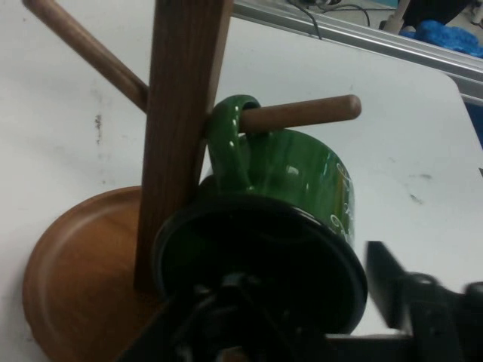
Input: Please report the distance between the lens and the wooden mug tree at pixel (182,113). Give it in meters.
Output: 0.181m
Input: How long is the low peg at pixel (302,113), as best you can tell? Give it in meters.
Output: 0.048m
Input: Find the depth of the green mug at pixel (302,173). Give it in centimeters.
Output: 19.8cm
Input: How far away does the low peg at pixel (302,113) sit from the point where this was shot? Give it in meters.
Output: 0.173m
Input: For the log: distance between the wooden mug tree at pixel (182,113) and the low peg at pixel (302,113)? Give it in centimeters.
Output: 4.7cm
